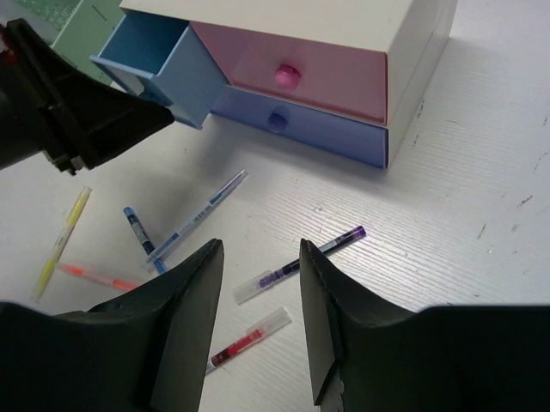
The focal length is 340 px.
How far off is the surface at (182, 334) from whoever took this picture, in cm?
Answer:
8.5 cm, roughly.
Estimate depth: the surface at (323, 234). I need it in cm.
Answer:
Roughly 32.6 cm from the viewpoint.
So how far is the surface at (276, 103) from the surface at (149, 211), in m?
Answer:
About 0.204 m.
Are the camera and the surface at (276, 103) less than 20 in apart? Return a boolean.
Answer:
True
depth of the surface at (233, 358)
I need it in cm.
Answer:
Close to 31.4 cm.
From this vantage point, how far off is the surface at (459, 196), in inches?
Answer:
About 11.8 in from the camera.
